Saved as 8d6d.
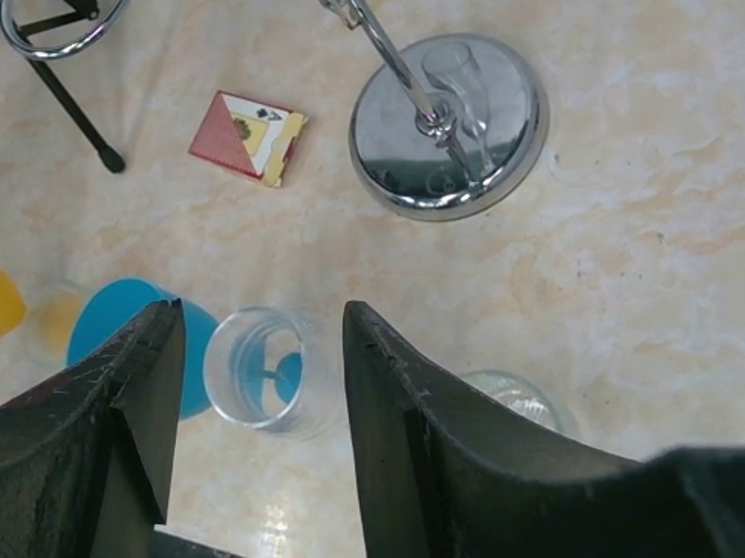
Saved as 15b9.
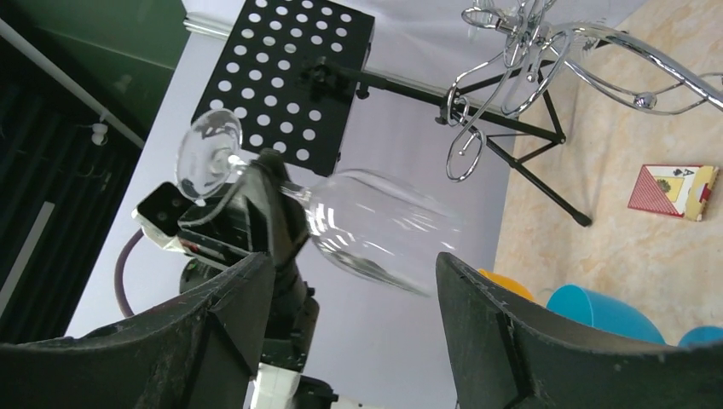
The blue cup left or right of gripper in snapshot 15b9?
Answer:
right
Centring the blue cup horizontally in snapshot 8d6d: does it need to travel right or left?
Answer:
right
